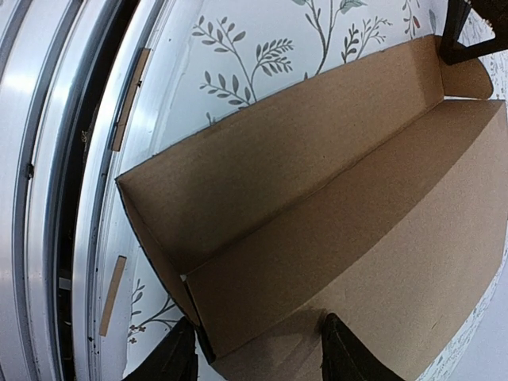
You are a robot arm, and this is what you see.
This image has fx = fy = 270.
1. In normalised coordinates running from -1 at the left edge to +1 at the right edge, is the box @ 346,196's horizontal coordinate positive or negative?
positive
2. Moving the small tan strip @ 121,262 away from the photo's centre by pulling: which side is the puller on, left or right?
left
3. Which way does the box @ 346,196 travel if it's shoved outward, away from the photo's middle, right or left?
right
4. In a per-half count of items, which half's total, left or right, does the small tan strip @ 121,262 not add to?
right
